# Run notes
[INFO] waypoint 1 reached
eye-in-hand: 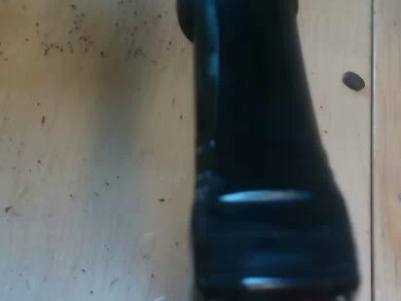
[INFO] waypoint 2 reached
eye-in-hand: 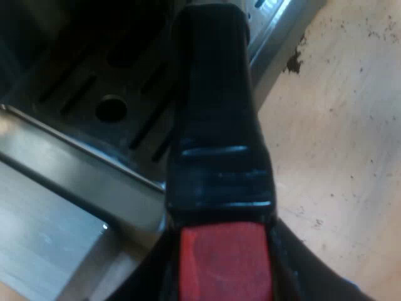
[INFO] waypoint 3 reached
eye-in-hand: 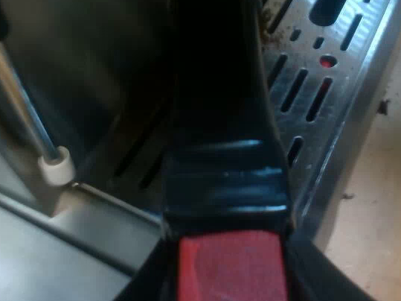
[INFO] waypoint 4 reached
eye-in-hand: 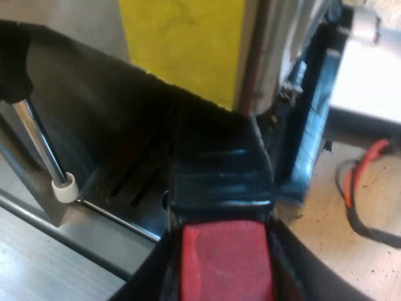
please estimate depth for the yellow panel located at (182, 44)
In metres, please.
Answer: About 0.074 m.
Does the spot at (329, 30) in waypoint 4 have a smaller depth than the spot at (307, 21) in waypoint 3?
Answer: Yes.
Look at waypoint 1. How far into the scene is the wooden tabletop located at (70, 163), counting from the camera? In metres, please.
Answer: About 0.309 m.
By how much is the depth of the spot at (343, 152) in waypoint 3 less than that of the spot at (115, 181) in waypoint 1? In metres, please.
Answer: 0.054 m.
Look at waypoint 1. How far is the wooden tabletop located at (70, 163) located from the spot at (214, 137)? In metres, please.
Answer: About 0.222 m.
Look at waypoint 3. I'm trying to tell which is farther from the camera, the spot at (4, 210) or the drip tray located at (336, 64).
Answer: The drip tray located at (336, 64).
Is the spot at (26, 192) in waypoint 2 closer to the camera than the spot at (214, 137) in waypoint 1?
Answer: No.
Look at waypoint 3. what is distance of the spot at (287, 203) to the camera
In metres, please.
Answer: About 0.088 m.
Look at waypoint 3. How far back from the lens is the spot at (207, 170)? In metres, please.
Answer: About 0.093 m.
